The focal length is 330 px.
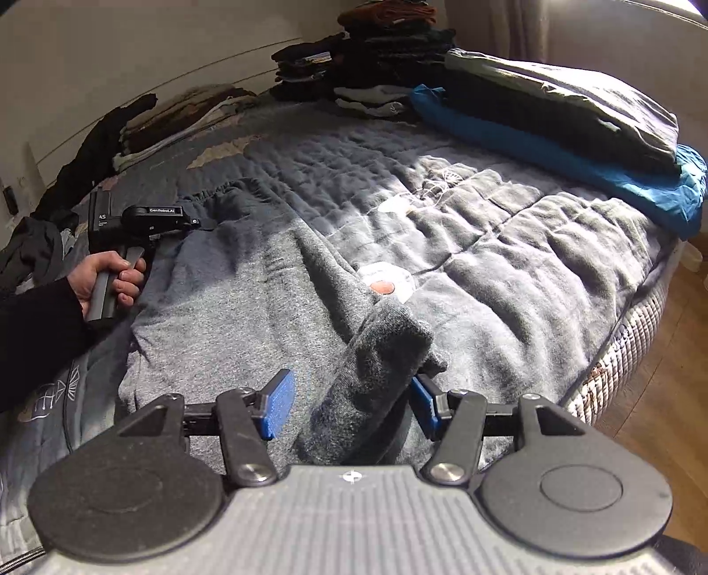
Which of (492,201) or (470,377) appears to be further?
(492,201)

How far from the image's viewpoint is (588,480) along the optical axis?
0.148 feet

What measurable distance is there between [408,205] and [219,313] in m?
0.25

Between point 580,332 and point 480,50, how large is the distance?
1.59m

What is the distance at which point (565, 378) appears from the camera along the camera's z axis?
20.4cm

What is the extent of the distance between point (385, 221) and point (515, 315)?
0.19 metres

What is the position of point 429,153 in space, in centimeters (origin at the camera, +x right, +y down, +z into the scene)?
(12.2, -23.3, 47.7)

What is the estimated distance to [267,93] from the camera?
4.776ft

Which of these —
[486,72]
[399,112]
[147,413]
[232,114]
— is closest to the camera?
[147,413]

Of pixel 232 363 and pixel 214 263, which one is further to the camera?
pixel 214 263

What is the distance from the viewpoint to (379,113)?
2.163 feet

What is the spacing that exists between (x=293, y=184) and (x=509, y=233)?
334 mm

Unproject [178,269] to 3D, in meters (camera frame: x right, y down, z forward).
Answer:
(-0.178, -0.032, 0.307)

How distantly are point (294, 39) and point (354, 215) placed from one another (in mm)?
1780

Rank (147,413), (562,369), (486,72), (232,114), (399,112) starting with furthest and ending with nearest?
1. (232,114)
2. (399,112)
3. (486,72)
4. (562,369)
5. (147,413)

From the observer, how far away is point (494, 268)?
0.27 meters

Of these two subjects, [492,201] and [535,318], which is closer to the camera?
[535,318]

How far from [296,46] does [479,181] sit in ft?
3.80

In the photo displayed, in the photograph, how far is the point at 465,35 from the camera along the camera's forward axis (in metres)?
1.19

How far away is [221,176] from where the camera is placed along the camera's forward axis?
2.045ft

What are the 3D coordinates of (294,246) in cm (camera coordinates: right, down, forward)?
(-5.4, -5.1, 30.5)

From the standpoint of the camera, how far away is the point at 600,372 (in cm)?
21.8

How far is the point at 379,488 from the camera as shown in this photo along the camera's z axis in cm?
5.4
